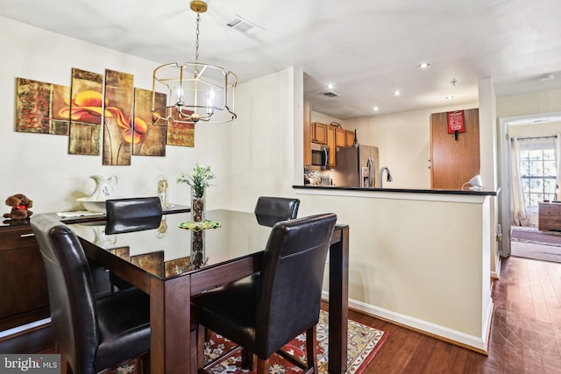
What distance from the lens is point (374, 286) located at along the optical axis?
8.60 feet

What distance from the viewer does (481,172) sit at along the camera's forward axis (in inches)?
138

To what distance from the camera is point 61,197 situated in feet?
8.52

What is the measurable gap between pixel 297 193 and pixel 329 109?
8.97ft

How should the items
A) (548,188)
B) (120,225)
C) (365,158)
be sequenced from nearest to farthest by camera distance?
(120,225) → (365,158) → (548,188)

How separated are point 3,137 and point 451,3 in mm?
3574

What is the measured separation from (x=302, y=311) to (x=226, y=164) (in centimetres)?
292

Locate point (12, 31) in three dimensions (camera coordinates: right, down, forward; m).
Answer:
(-2.18, -1.26, 2.35)

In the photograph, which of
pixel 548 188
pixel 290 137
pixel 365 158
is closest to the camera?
pixel 290 137

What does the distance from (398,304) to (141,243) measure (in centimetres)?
211

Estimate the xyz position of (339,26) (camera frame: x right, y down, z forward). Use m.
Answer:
(0.50, -1.35, 2.43)

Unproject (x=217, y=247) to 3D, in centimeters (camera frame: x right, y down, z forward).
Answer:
(-31, 30, 145)

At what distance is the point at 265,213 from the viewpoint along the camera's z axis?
2.58m

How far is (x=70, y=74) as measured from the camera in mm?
2641

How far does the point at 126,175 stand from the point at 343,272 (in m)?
2.44

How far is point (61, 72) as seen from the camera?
2.59 m

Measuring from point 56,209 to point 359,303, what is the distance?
113 inches

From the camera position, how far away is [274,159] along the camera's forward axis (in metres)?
3.52

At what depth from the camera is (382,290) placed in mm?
2570

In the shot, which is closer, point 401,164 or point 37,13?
point 37,13

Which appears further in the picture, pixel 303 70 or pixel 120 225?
pixel 303 70

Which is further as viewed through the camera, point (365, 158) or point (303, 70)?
point (365, 158)

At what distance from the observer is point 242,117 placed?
3.94 m
